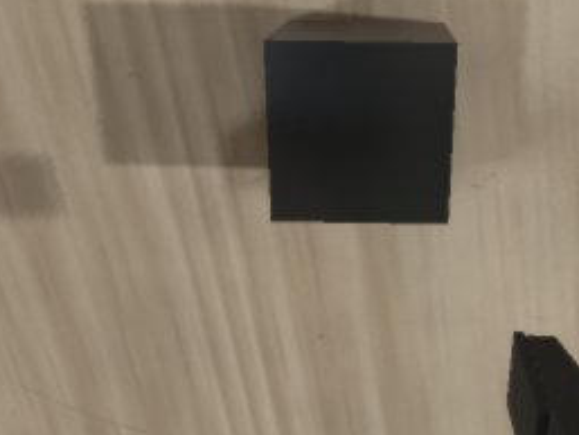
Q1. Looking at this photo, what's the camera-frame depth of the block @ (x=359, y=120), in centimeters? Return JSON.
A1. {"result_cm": 15.6}

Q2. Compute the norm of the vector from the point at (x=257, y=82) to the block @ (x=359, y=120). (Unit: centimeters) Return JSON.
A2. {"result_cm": 4.9}

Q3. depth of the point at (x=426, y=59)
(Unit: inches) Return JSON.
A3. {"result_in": 5.9}

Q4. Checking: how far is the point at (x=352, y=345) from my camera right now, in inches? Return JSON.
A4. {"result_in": 8.8}

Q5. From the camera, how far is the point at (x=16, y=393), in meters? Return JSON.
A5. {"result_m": 0.243}

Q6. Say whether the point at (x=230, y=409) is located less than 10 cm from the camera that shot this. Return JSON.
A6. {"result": false}

